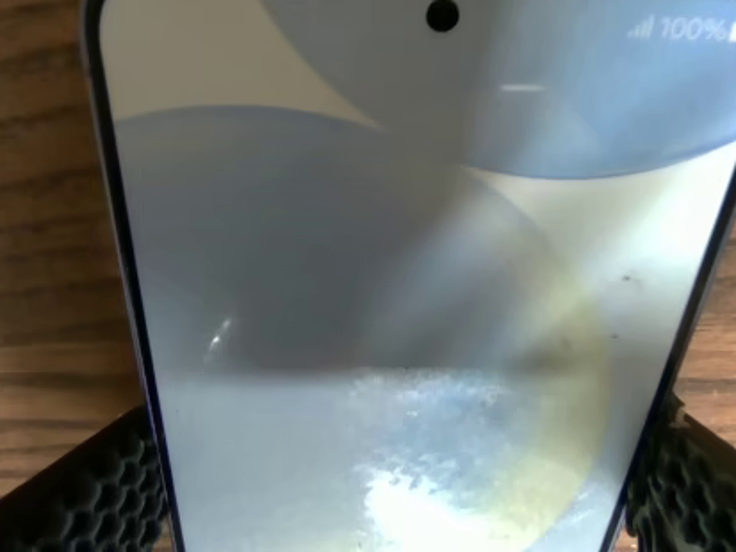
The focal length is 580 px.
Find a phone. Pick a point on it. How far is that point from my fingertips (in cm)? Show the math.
Where the fingertips would meet: pixel (369, 437), depth ≈ 9.5 cm
Phone: pixel (432, 141), depth ≈ 6.5 cm
Ahead = object depth - fingertip depth = 6.5 - 9.5 = -3.0 cm
Right of the fingertips ≈ 0.7 cm
Down from the fingertips ≈ -4.4 cm
Distance = sqrt(ahead^2 + right^2 + down^2) = sqrt((-3.0)^2 + 0.7^2 + (-4.4)^2) = 5.4 cm
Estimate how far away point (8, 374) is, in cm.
9.3
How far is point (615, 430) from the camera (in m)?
0.085
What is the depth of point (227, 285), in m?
0.073
